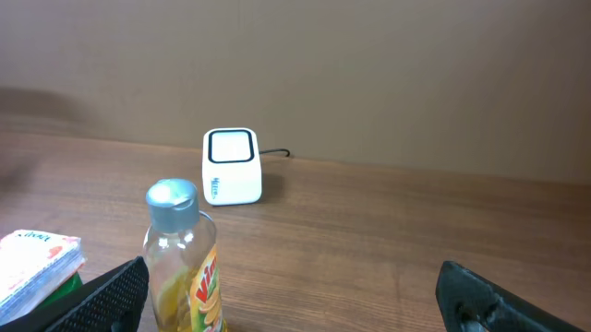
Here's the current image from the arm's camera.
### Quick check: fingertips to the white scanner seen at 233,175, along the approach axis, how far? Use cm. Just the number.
33.3

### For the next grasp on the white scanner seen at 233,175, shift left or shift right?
left

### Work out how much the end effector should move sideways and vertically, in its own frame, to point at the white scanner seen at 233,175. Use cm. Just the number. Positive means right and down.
-9.2, 13.1

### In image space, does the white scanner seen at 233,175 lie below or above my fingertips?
above

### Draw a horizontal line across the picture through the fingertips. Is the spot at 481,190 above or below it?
above

